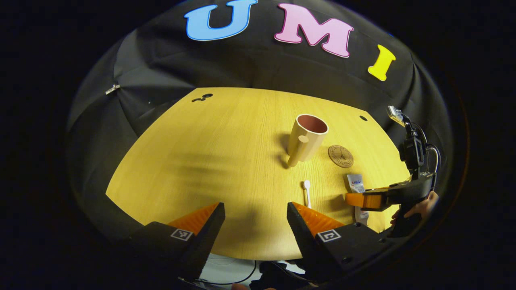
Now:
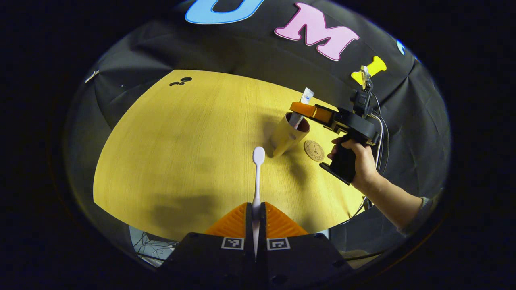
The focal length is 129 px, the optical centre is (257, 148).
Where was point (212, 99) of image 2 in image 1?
[230, 111]
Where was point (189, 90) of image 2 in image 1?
[209, 104]
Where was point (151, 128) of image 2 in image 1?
[170, 139]
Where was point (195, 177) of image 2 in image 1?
[202, 183]
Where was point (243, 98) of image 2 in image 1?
[262, 108]
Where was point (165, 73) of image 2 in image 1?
[188, 91]
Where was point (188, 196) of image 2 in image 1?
[192, 201]
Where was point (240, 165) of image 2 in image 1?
[251, 173]
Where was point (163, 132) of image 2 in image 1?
[180, 142]
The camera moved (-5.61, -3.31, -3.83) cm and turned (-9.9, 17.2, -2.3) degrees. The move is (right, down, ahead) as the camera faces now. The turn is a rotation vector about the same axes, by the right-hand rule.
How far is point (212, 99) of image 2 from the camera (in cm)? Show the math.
In image 1: (230, 111)
Lens distortion: too large to triangulate
Estimated depth ≈ 41.3 cm
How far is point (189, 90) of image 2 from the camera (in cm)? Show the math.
In image 1: (209, 104)
Lens distortion: too large to triangulate
Estimated depth ≈ 40.8 cm
